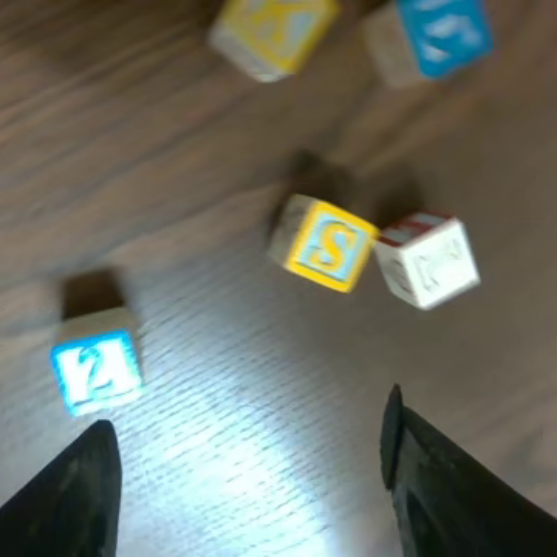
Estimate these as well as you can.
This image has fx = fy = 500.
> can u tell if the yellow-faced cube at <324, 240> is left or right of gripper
Right
